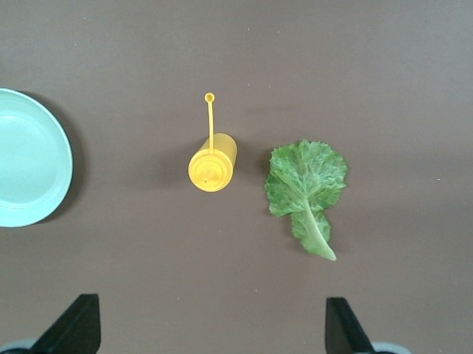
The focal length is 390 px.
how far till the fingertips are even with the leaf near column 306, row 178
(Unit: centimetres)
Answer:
Along the tool axis, the leaf near column 306, row 178 sits beyond the tool tip by 37.4 centimetres.
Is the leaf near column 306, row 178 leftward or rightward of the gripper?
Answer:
The leaf near column 306, row 178 lies to the gripper's right.
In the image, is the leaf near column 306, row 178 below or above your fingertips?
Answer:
The leaf near column 306, row 178 appears above the fingertips in the image.
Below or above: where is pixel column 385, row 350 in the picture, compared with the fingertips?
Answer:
In the picture, pixel column 385, row 350 is below the fingertips.
